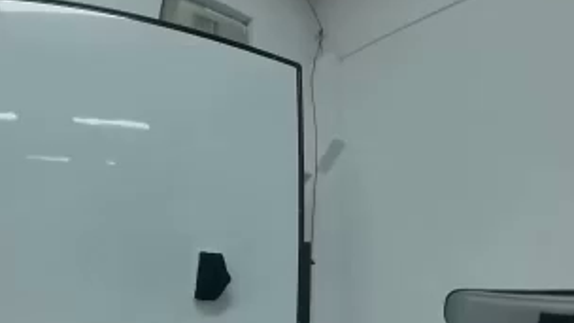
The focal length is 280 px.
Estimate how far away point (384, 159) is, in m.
1.251
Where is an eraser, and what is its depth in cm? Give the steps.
Position in the image: (212, 274)
Edges: (212, 252), (212, 301)
Apparent size = 301 − 252 = 49 px
Real size ≈ 11.5 cm
Distance = focal length × real size / apparent size = 280 × 11.5 / 49 = 65.7 cm
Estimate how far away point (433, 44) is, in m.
1.094
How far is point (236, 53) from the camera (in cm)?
77.7
